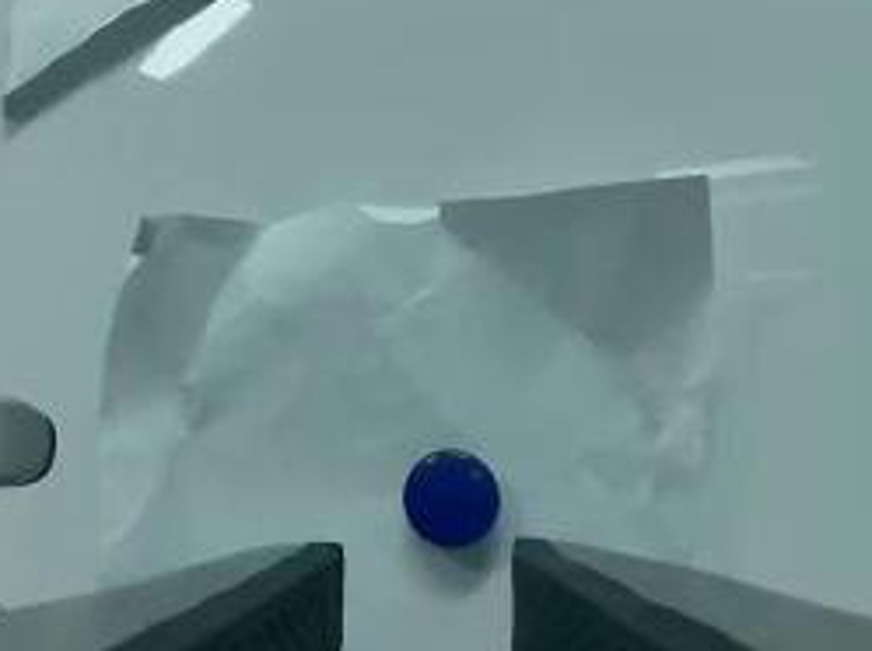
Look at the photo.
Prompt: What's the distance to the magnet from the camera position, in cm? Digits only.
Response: 15.0

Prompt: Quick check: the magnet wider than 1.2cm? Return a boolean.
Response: true

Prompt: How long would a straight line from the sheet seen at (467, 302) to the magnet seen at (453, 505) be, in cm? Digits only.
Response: 6.3

